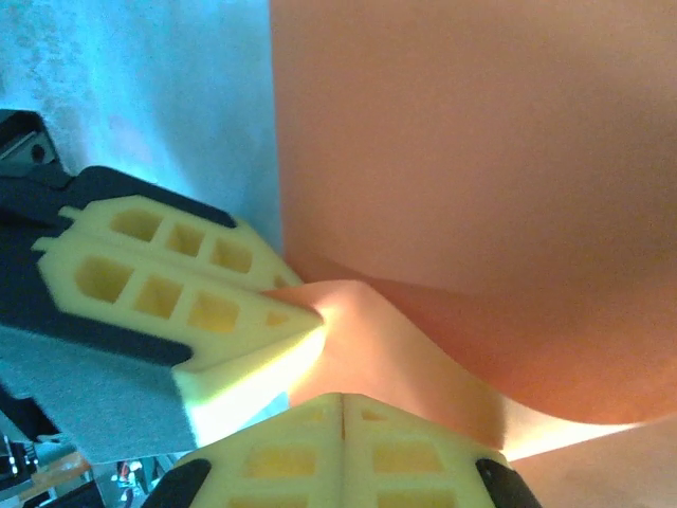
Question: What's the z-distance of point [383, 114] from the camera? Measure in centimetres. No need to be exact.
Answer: That's 8 cm.

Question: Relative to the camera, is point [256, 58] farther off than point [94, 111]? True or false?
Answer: False

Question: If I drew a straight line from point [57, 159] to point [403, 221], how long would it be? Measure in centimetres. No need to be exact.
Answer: They're about 12 cm apart.

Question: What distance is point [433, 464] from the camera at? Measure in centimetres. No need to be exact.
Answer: Point [433, 464] sits about 7 cm away.

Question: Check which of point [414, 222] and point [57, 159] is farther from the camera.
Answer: Point [57, 159] is more distant.

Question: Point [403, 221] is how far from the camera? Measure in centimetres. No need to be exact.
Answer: Roughly 9 cm from the viewpoint.

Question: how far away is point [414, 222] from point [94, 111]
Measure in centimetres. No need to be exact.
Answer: About 22 cm, straight-line.

